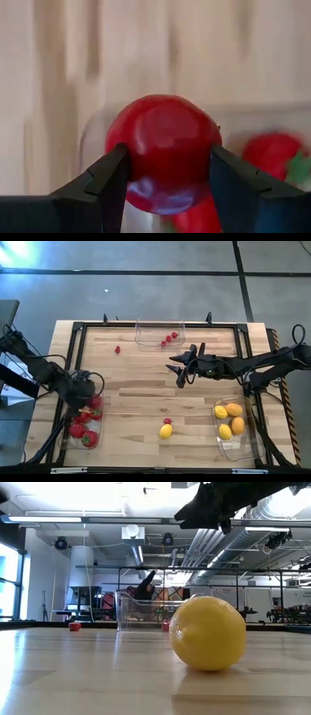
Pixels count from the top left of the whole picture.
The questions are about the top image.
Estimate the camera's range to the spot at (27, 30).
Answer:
I'd say 27.0 cm.
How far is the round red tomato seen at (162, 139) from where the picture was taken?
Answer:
9.4 cm from the camera.
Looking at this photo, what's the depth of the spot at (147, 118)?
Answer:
9.9 cm from the camera.
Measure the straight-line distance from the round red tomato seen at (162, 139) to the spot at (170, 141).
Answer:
They're about 0.3 cm apart.
